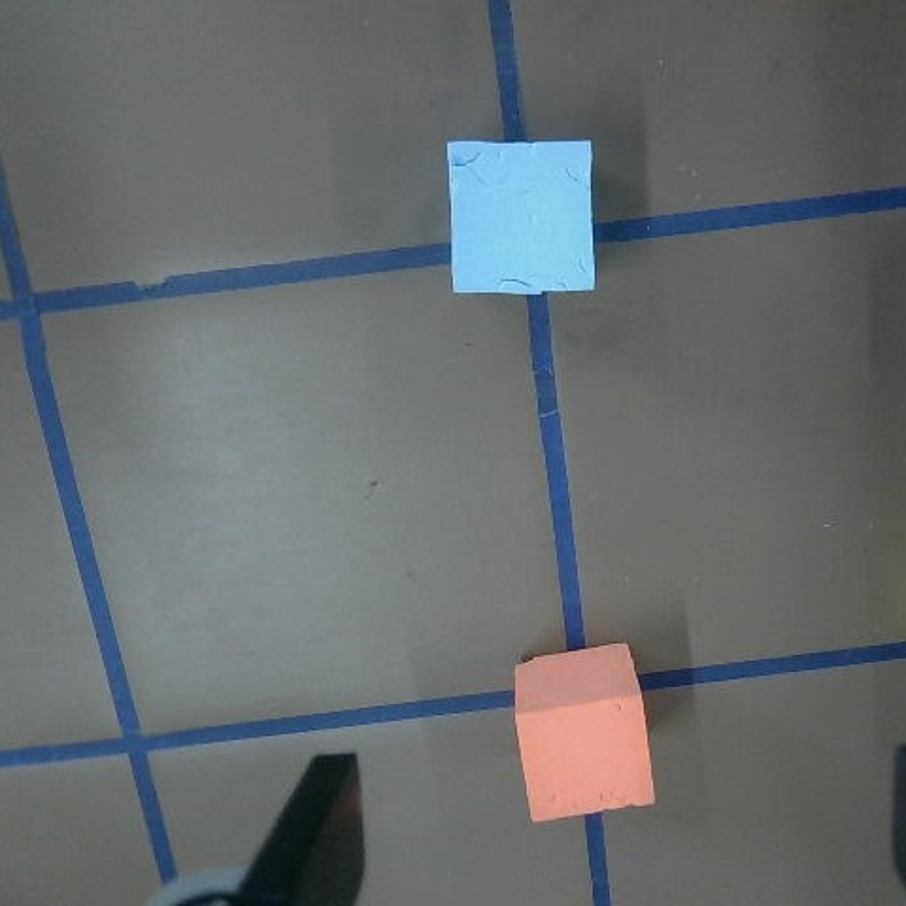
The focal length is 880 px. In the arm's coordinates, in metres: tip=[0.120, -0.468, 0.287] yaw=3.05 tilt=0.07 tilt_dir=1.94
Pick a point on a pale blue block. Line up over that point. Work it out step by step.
Pale blue block: pixel (521, 193)
Going straight down, the gripper lands at: (563, 469)
Gap right in the image ≈ -0.016 m
Gap up in the image ≈ 0.129 m
Image right, in the arm's axes = (cos(yaw), sin(yaw)) = (cos(3.05), sin(3.05)) = (-0.996, 0.091)
Image up, in the arm's axes = (-sin(yaw), cos(yaw)) = (-0.091, -0.996)
Move = gap right × image right + gap up × image up = -0.016 × (-0.996, 0.091) + 0.129 × (-0.091, -0.996) = (0.004, -0.130) m
New position = tip + move = (0.120, -0.468) + (0.004, -0.130) = (0.124, -0.598) m
Distance to move = √(0.004² + (-0.130)²) = 0.130 m
Lined up already (within 0.02 m)? 0.130 ≥ 0.02, so no
